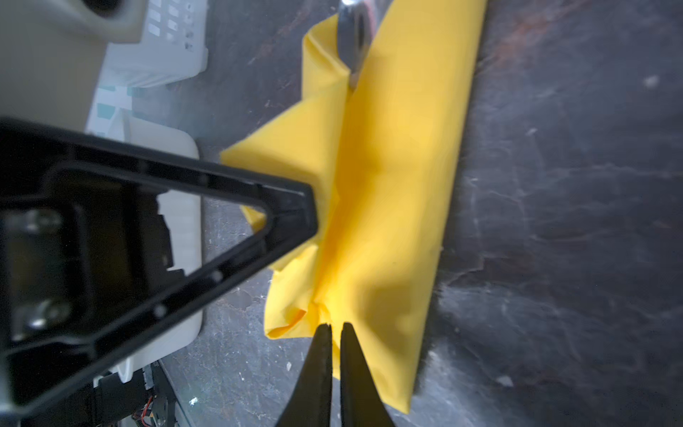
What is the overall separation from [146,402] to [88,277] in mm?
448

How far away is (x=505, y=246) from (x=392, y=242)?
0.039 m

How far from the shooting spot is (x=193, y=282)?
6.5 cm

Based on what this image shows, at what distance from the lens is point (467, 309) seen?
0.093 meters

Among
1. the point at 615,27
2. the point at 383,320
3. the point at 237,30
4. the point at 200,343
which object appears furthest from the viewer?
the point at 200,343

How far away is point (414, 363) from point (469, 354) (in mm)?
22

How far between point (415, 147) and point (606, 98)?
0.175ft

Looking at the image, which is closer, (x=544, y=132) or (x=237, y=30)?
(x=544, y=132)

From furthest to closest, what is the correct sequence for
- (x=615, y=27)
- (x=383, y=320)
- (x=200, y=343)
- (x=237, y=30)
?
1. (x=200, y=343)
2. (x=237, y=30)
3. (x=383, y=320)
4. (x=615, y=27)

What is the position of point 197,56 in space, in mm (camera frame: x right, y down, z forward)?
(-136, -137, 237)

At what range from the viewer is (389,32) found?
0.304ft

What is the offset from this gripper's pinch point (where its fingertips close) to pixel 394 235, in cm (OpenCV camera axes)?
(2.5, -3.9, 0.3)

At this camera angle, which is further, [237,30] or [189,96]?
[189,96]

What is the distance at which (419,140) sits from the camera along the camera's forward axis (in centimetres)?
9.1

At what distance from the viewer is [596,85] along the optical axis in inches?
2.74

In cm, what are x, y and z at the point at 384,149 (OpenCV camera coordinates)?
(2.0, -2.1, 9.7)

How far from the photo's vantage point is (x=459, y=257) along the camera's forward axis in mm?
94

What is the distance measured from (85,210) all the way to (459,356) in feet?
0.433

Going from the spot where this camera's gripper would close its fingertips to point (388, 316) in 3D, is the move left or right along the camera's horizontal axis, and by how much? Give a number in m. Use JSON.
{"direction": "right", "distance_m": 0.023}

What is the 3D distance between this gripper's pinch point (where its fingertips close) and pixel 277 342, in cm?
9.9

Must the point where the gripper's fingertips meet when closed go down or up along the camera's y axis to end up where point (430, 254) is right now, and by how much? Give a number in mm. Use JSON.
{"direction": "up", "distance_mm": 32}

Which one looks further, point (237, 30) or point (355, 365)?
point (237, 30)

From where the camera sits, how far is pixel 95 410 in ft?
1.020

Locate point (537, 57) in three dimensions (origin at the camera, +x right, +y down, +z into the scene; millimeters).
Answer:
(66, -45, 78)

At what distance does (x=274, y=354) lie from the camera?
0.177 meters

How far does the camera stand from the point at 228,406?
0.224m

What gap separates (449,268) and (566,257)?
35 millimetres
